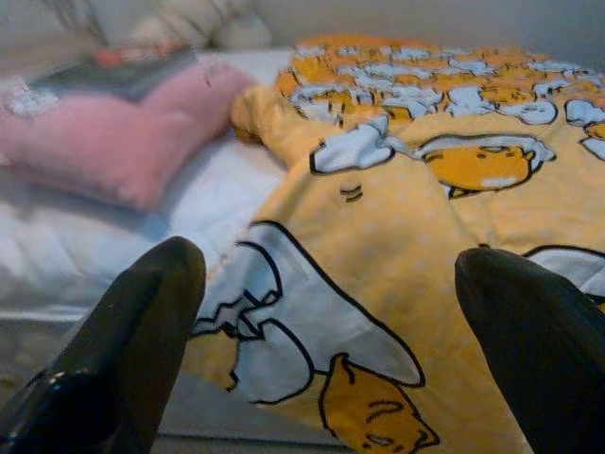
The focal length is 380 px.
Q: Which one's further back, the spot at (192, 253) or the spot at (373, 133)?
A) the spot at (373, 133) B) the spot at (192, 253)
A: A) the spot at (373, 133)
Q: Which one's further back, the spot at (335, 293) or the spot at (30, 207)?
A) the spot at (30, 207) B) the spot at (335, 293)
A: A) the spot at (30, 207)
Q: Which one's further back, the spot at (141, 153) or the spot at (530, 316)?
A) the spot at (530, 316) B) the spot at (141, 153)
A: B) the spot at (141, 153)
Q: So how far away from us is the spot at (49, 210) in this picture?
A) 31.3 cm B) 68.7 cm C) 21.1 cm D) 46.3 cm
A: D) 46.3 cm
Q: Find the distance between the spot at (141, 153) and the spot at (49, 210).
A) 14.3 cm B) 30.3 cm
A: A) 14.3 cm
Q: Any idea how far the spot at (530, 316) is from the spot at (335, 293)?
A) 31.3 cm B) 124.0 cm C) 62.3 cm D) 246.9 cm
A: A) 31.3 cm
